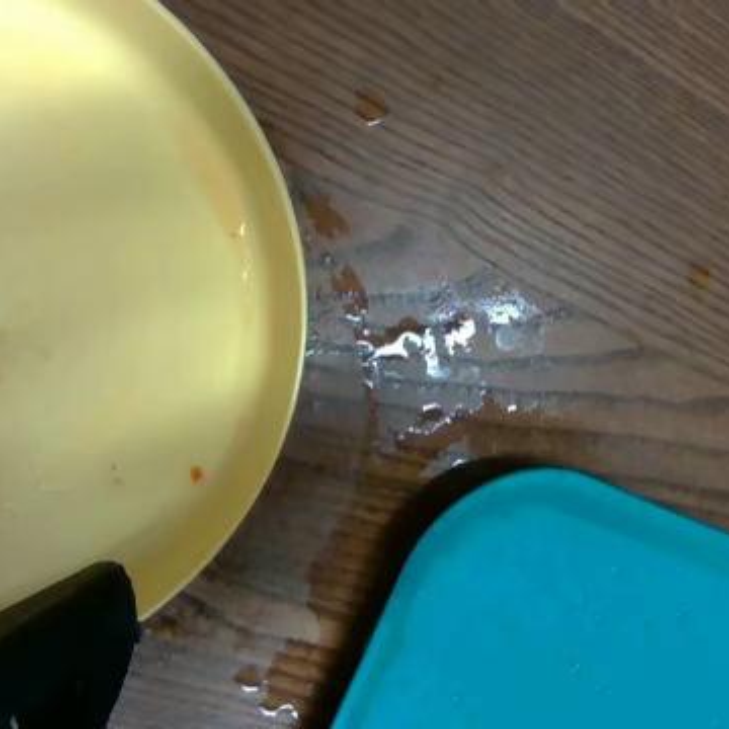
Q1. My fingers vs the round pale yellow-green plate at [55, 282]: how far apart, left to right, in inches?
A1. left 4.1 in

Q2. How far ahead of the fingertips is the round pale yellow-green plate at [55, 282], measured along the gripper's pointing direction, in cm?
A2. 9.3 cm

